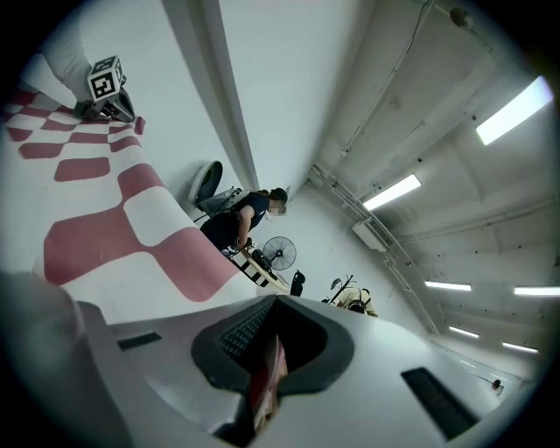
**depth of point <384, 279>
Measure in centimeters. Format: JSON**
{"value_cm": 312.7}

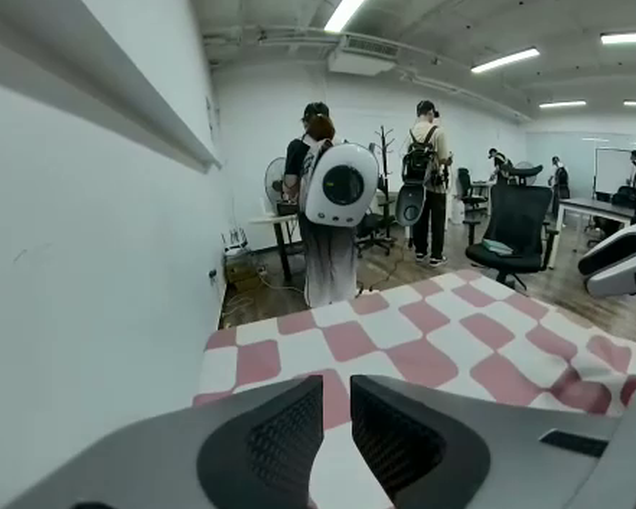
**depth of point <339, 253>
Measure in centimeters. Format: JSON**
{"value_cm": 141.7}

